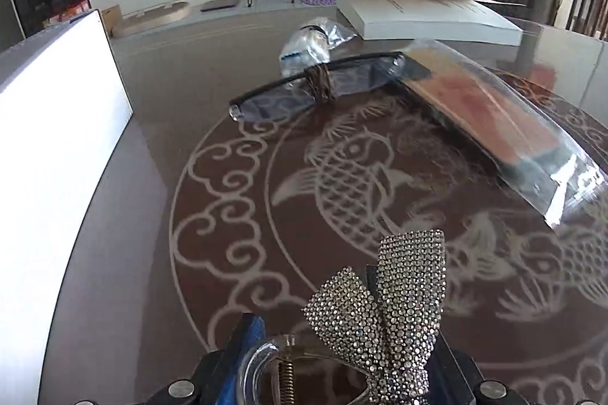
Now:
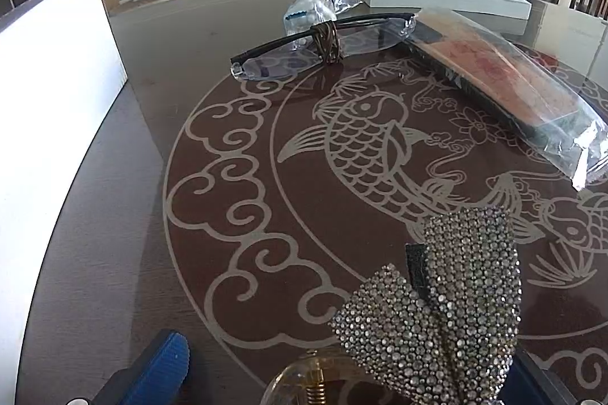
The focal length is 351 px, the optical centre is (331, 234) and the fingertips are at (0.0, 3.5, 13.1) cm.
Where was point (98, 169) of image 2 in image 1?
[108, 204]
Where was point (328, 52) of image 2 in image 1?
[321, 94]
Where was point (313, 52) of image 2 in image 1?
[307, 93]
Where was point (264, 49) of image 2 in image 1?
[260, 90]
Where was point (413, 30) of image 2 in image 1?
[402, 68]
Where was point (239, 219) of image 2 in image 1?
[237, 258]
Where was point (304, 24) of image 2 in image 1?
[298, 64]
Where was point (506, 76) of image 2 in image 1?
[489, 113]
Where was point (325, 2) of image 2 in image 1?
[319, 41]
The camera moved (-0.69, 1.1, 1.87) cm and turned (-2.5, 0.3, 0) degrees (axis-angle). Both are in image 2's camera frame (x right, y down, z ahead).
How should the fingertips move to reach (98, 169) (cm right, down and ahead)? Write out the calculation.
Match in image 1: (108, 204)
Lens distortion: too large to triangulate
Estimated depth ≈ 16.9 cm
Right of the camera ≈ -13.6 cm
Down from the camera ≈ -3.8 cm
Offset = (right, down, depth) - fingertips = (-13.6, -3.8, 16.9) - (0.0, 3.5, 13.1) = (-13.6, -7.3, 3.8) cm
Between the fingers? no
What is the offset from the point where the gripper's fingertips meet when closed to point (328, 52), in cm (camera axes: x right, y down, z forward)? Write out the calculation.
Match in image 1: (321, 94)
Lens distortion: too large to triangulate
Estimated depth ≈ 21.4 cm
Right of the camera ≈ -0.2 cm
Down from the camera ≈ -12.3 cm
Offset = (right, down, depth) - fingertips = (-0.2, -12.3, 21.4) - (0.0, 3.5, 13.1) = (-0.2, -15.8, 8.3) cm
Between the fingers? no
